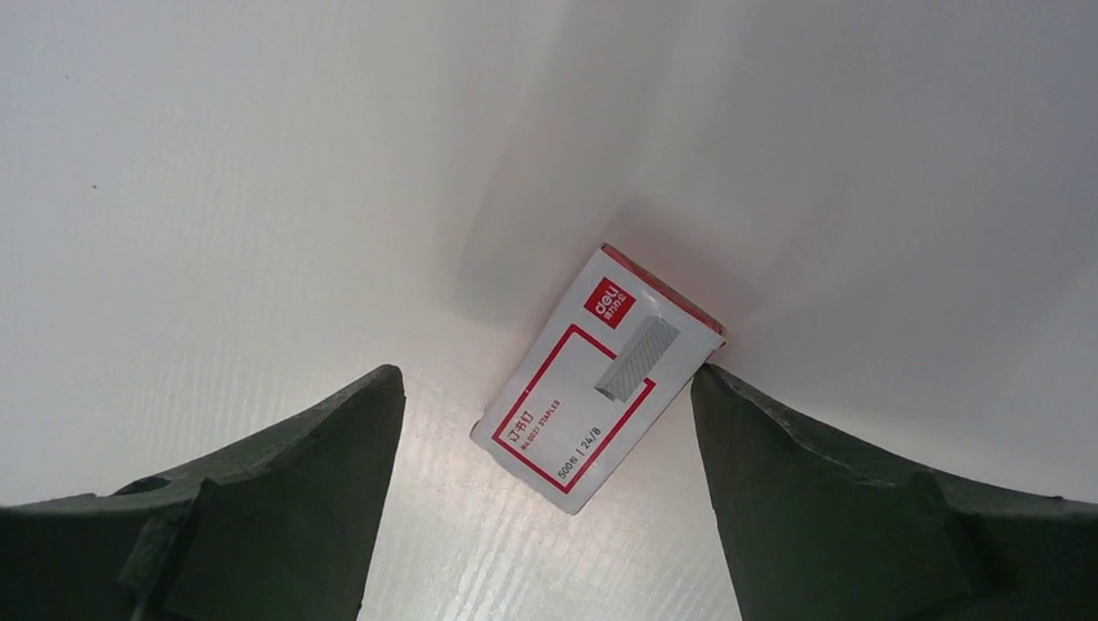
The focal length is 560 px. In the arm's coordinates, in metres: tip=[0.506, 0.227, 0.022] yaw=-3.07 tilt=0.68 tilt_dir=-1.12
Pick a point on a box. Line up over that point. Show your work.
Box: at (627, 339)
Where the gripper would land: (549, 371)
Error right in the image ≈ 0.020 m
Error up in the image ≈ 0.011 m
Image right, in the arm's axes = (cos(yaw), sin(yaw)) = (cos(-3.07), sin(-3.07)) = (-0.997, -0.072)
Image up, in the arm's axes = (-sin(yaw), cos(yaw)) = (0.072, -0.997)
Move = error right * image right + error up * image up = 0.020 * (-0.997, -0.072) + 0.011 * (0.072, -0.997) = (-0.019, -0.012) m
Goal = tip + move = (0.506, 0.227) + (-0.019, -0.012) = (0.487, 0.215) m
Length of the move = sqrt((-0.019)^2 + (-0.012)^2) = 0.022 m
Lined up already (within 0.02 m)? 0.022 >= 0.02, so no
